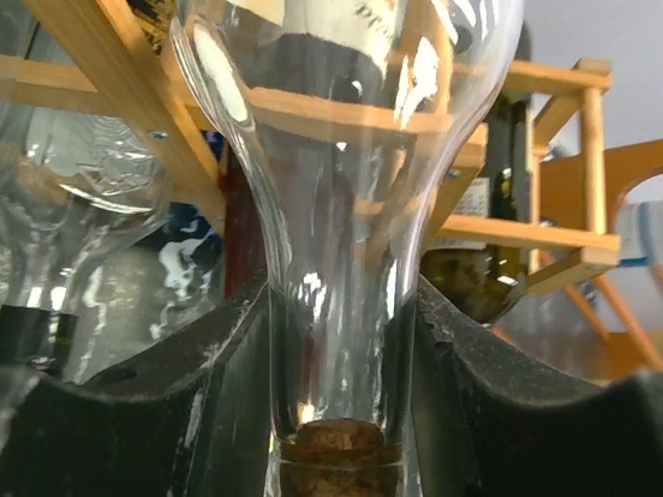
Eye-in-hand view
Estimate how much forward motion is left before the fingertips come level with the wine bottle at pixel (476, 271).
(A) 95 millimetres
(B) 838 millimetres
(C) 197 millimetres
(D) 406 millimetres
A
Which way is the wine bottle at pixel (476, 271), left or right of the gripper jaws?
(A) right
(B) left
A
